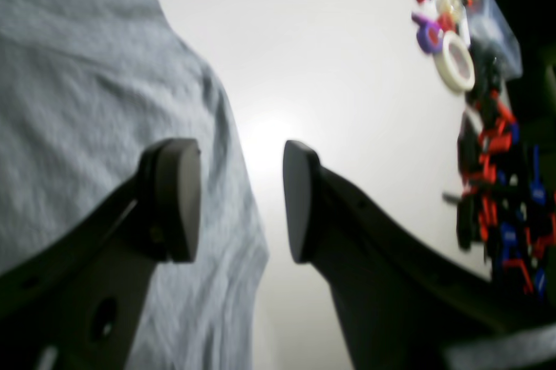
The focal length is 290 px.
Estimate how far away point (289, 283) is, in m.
0.260
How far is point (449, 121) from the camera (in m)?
0.539
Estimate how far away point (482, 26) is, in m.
0.638
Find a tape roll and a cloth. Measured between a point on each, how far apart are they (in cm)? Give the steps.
Tape roll: at (453, 60), depth ≈ 56.6 cm
Cloth: at (57, 78), depth ≈ 18.8 cm
Difference across the image ≈ 56.9 cm
Depth difference = 56.6 - 18.8 = 37.8 cm
Straight-line distance = √(difference across the image² + depth difference²) = √(56.9² + 37.8²) = 68.3 cm
